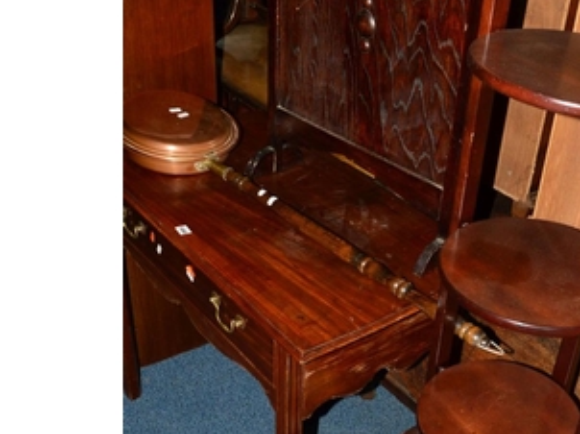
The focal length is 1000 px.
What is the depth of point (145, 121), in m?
2.26
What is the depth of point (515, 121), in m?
2.30
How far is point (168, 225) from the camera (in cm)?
210.3
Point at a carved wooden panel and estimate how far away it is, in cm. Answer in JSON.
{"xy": [375, 12], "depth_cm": 193.1}
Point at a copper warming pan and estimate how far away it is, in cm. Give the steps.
Pixel: (175, 131)
Opposite edges: (123, 125), (237, 139)
Span in pixels = √((237 - 123)² + (139 - 125)²) = 115 px
Actual span ≈ 25.9 cm
Distance from the camera = focal length · actual span / span in pixels = 1000 · 25.9 / 115 = 225.2 cm
